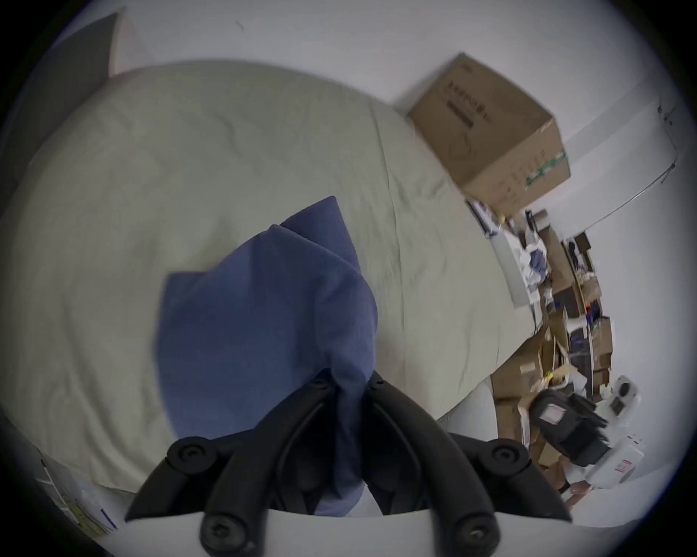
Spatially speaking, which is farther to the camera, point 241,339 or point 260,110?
point 260,110

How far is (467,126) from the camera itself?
0.593 metres

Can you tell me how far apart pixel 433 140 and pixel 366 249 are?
30.49 inches

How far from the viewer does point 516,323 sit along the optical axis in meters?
0.574

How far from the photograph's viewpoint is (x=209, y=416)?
0.129 m

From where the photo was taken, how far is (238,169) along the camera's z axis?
24.7cm

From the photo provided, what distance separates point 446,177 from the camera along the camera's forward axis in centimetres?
65.0

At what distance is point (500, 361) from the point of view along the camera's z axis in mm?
429

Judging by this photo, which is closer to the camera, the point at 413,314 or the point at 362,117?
the point at 413,314

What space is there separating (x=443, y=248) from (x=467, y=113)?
65.7 cm

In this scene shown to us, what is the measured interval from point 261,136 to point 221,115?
0.342 feet

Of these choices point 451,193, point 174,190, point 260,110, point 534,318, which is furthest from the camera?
point 534,318

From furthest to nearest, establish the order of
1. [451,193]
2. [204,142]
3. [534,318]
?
1. [534,318]
2. [451,193]
3. [204,142]

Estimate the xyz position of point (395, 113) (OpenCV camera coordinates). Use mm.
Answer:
(202, -712, 714)

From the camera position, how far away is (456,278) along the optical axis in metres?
0.424

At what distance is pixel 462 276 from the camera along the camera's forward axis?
44.6cm

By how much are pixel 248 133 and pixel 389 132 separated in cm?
45.6

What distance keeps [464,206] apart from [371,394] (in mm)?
742

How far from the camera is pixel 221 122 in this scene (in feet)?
0.846

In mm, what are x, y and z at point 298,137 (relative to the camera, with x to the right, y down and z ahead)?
(-93, -265, 333)

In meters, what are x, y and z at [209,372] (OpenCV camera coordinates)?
(-0.118, 0.079, 0.143)

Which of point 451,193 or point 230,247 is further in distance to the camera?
point 451,193

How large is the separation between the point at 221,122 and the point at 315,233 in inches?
13.06
